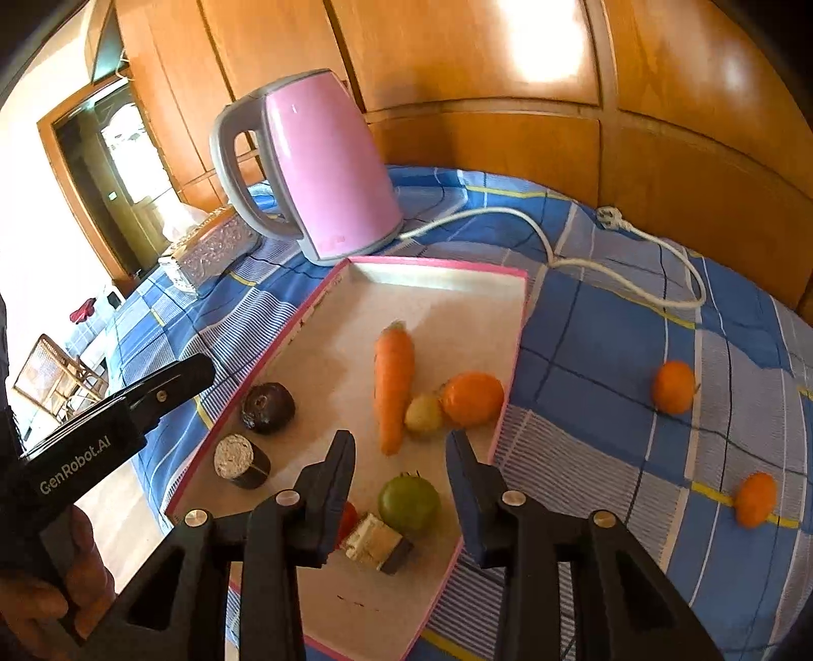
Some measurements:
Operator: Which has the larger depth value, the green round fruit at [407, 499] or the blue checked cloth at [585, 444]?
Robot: blue checked cloth
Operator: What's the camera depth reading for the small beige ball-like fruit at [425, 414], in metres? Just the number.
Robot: 0.187
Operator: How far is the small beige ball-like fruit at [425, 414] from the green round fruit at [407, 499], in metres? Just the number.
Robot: 0.056
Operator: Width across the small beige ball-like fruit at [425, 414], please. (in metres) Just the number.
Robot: 0.022
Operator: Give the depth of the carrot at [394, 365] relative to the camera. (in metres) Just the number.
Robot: 0.210
